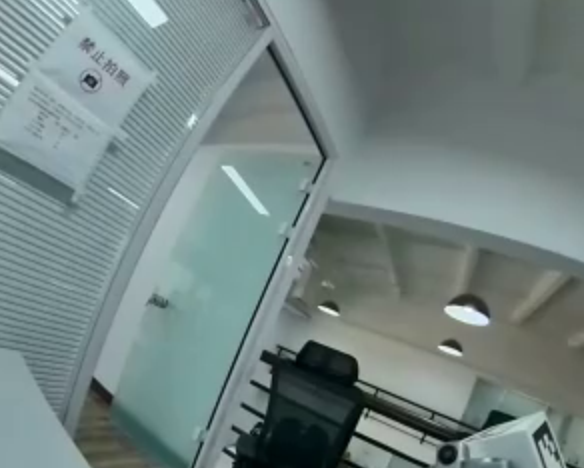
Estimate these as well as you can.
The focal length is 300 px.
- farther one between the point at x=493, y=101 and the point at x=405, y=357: The point at x=405, y=357.
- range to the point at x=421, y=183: 6.6 ft.
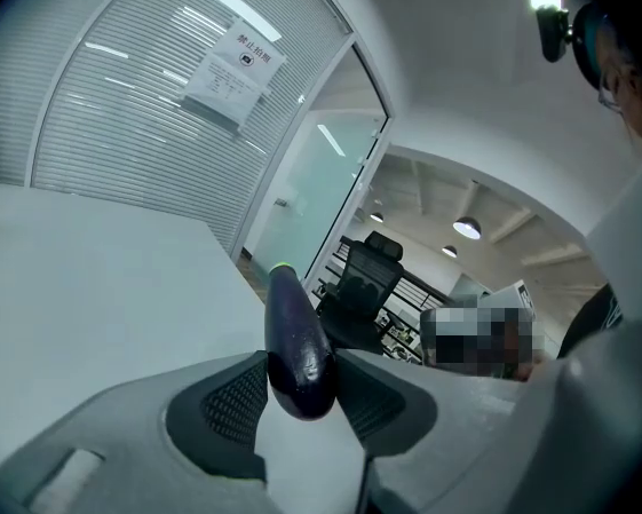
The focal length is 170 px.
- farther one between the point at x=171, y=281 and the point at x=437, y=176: The point at x=437, y=176.
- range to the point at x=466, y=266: 14.4 ft.
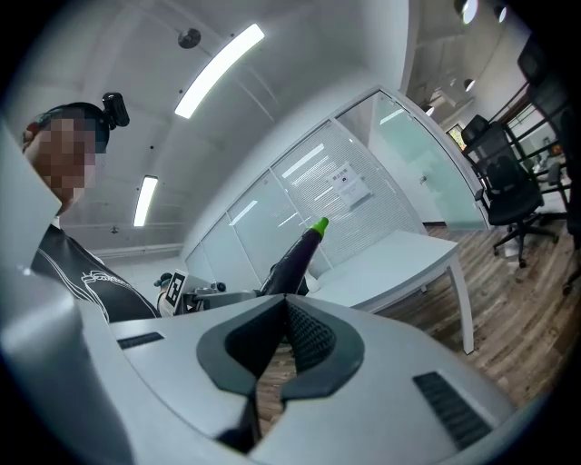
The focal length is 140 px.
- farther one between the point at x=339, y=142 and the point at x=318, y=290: The point at x=339, y=142.
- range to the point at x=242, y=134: 7.2 ft.
